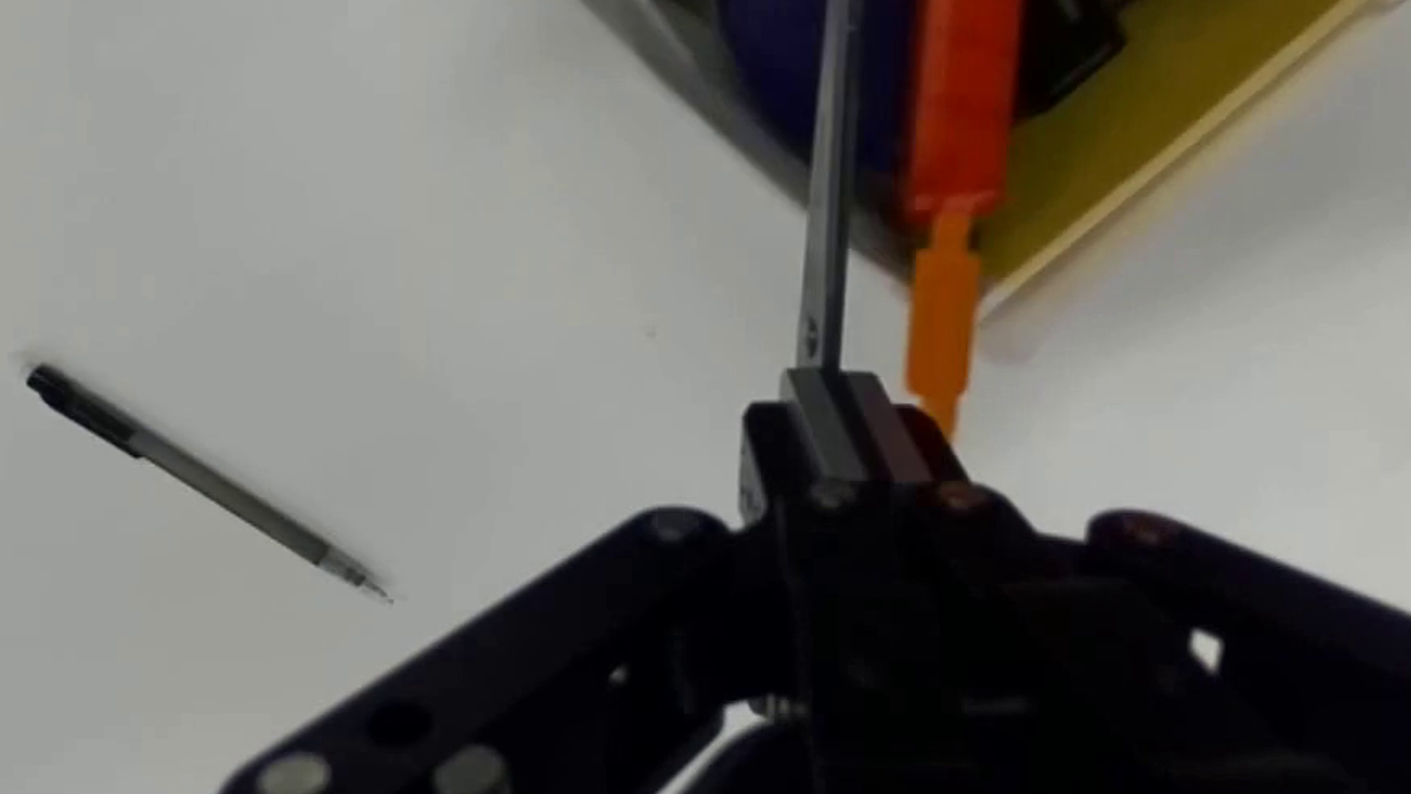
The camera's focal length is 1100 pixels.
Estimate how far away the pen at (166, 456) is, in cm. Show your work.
Actual span ~ 14.9 cm
Opposite edges: (28, 371), (387, 594)
Span in the image = sqrt((387 - 28)**2 + (594 - 371)**2) = 423 px
Depth = focal length * actual span / span in the image = 1100 * 14.9 / 423 = 38.7 cm
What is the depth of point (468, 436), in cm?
38.5
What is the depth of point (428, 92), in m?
0.340
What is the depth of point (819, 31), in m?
0.249
